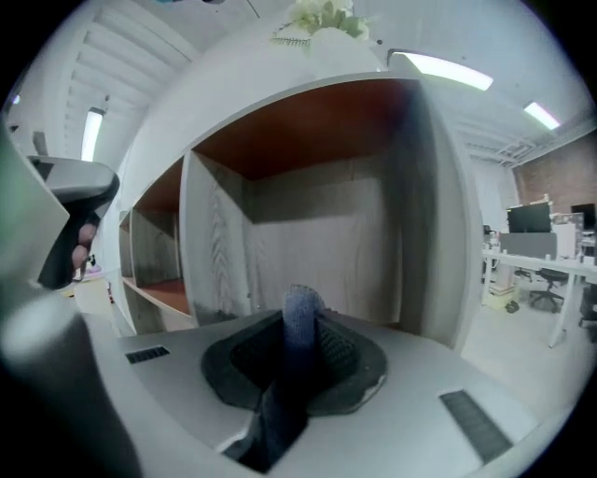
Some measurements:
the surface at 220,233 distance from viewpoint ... 7 inches
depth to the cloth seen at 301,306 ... 4 inches
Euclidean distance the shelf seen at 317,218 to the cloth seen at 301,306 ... 6 inches
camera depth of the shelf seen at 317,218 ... 9 inches
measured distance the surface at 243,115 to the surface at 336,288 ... 10 inches
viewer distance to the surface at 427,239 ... 4 inches
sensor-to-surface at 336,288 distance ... 8 inches
